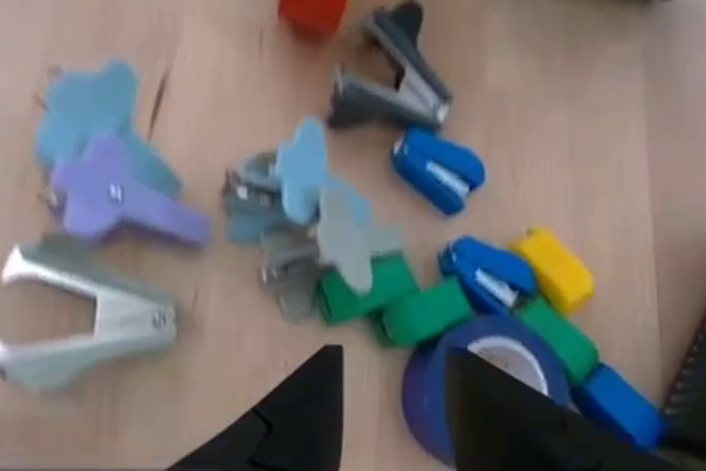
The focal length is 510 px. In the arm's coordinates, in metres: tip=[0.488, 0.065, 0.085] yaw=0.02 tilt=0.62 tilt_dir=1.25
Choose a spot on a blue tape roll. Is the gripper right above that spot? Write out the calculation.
Blue tape roll: at (499, 339)
Where the gripper would land: (322, 384)
Gap right in the image ~ 0.064 m
Gap up in the image ~ 0.018 m
Image right, in the arm's axes = (cos(yaw), sin(yaw)) = (cos(0.02), sin(0.02)) = (1.000, 0.020)
Image up, in the arm's axes = (-sin(yaw), cos(yaw)) = (-0.020, 1.000)
Move = gap right * image right + gap up * image up = 0.064 * (1.000, 0.020) + 0.018 * (-0.020, 1.000) = (0.064, 0.019) m
Goal = tip + move = (0.488, 0.065) + (0.064, 0.019) = (0.552, 0.084) m
Distance to move = sqrt(0.064**2 + 0.019**2) = 0.067 m
Lined up (within 0.02 m)? 0.067 >= 0.02, so no
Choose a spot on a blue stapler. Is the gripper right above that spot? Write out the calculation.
Blue stapler: at (436, 165)
Where the gripper would land: (322, 384)
Gap right in the image ~ 0.044 m
Gap up in the image ~ 0.090 m
Image right, in the arm's axes = (cos(yaw), sin(yaw)) = (cos(0.02), sin(0.02)) = (1.000, 0.020)
Image up, in the arm's axes = (-sin(yaw), cos(yaw)) = (-0.020, 1.000)
Move = gap right * image right + gap up * image up = 0.044 * (1.000, 0.020) + 0.090 * (-0.020, 1.000) = (0.042, 0.091) m
Goal = tip + move = (0.488, 0.065) + (0.042, 0.091) = (0.530, 0.156) m
Distance to move = sqrt(0.042**2 + 0.091**2) = 0.100 m
Lined up (within 0.02 m)? 0.100 >= 0.02, so no
